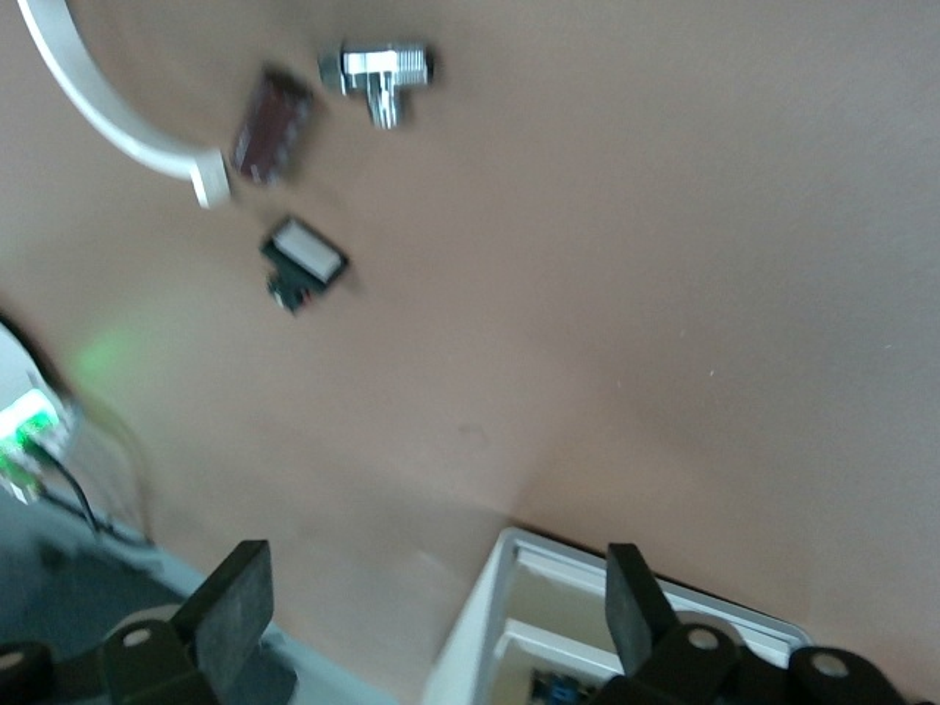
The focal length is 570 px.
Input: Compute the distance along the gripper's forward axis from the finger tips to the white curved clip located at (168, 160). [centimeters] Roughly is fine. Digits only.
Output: 20
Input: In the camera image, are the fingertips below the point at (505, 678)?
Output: no
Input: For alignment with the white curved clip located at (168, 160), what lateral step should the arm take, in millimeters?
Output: 180 left
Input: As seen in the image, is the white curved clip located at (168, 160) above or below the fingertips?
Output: above
